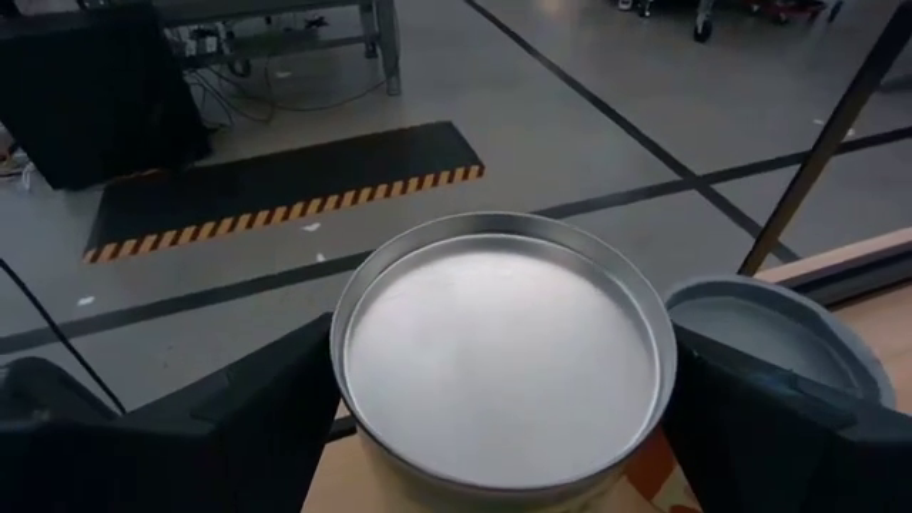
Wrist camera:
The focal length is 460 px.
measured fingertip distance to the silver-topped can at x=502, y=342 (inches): 0.6
